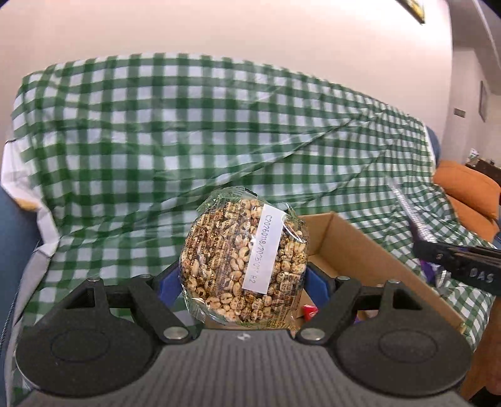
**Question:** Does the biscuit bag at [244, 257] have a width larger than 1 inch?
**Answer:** yes

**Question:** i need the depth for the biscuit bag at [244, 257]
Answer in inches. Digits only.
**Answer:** 5.0

